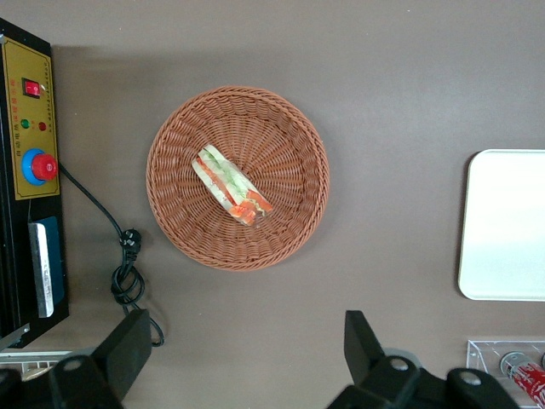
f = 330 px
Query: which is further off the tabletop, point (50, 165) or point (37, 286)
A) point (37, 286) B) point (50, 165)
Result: A)
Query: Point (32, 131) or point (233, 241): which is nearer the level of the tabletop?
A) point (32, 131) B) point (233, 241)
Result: B)
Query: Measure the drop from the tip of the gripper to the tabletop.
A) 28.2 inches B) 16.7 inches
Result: B)
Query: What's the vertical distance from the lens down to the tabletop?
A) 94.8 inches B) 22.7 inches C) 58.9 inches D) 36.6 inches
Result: B)
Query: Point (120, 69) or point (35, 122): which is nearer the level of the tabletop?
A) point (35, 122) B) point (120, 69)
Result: B)
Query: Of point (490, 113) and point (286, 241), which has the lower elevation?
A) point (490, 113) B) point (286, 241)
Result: A)
